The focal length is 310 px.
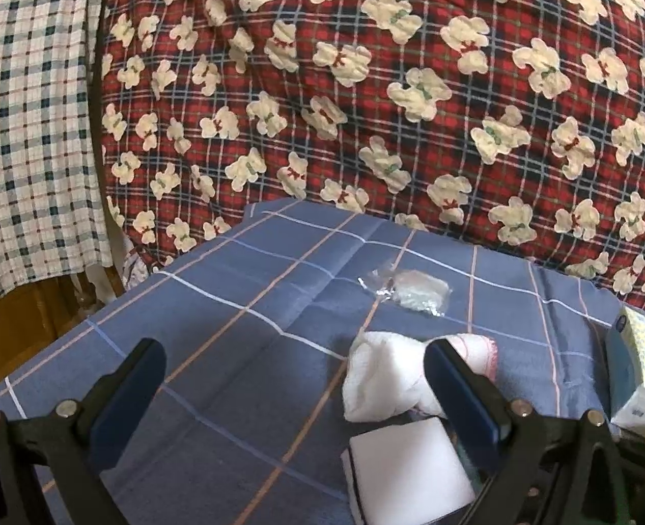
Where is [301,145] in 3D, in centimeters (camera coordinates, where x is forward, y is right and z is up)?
(44.7, -3.0, 17.7)

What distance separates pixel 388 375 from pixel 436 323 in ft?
0.409

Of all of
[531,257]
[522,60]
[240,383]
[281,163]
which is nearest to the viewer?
[240,383]

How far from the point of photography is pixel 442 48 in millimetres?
280

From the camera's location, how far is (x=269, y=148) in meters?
0.473

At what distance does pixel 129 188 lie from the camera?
569mm

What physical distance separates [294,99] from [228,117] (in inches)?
5.65

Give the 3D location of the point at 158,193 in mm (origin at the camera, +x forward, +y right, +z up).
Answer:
(574, -341, 144)

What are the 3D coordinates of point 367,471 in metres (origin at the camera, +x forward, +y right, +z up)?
(0.121, 0.023, -0.097)

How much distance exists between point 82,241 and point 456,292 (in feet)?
2.514

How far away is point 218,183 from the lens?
1.726ft

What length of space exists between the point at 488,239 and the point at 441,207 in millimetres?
83

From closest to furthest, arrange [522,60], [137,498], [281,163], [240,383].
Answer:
[137,498] → [240,383] → [522,60] → [281,163]

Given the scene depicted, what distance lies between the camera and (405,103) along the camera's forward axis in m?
0.332

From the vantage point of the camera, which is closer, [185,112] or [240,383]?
[240,383]

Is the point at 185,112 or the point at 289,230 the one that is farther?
the point at 185,112

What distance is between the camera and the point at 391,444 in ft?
0.441

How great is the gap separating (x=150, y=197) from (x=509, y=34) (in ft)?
2.260

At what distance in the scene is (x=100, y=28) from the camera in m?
0.404

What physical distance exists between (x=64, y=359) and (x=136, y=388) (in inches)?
6.25

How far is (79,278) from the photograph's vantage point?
2.797ft

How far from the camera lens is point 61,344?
172 mm

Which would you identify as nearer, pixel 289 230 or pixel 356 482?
pixel 356 482
